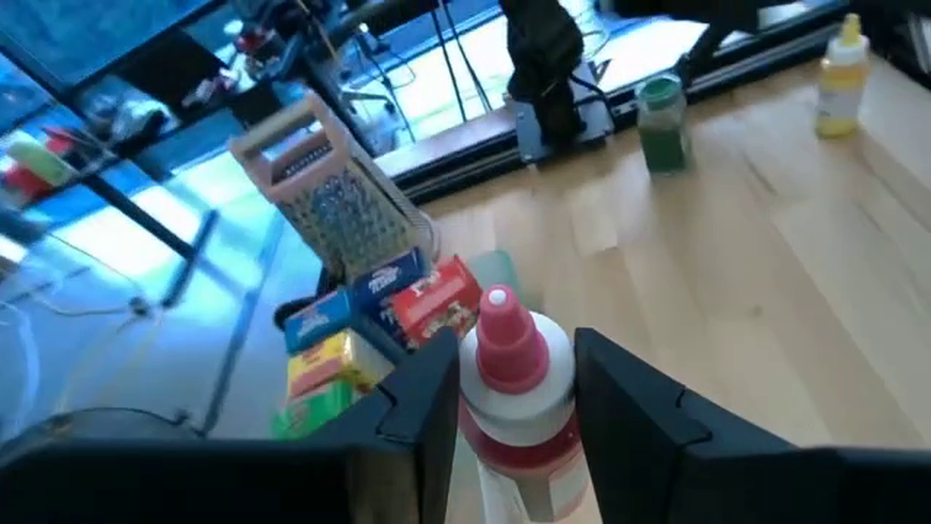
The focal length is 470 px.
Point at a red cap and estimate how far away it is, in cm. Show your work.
Location: (512, 342)
Edges: (512, 291), (512, 393)
Size in pixels = 393 - 291 = 102 px
Actual size ≈ 2.2 cm
Depth = focal length × actual size / size in pixels = 470 × 2.2 / 102 = 10.1 cm
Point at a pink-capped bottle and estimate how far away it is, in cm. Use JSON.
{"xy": [518, 424], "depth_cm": 9.8}
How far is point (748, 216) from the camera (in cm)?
47.0
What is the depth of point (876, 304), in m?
0.372
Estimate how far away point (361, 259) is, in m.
0.596
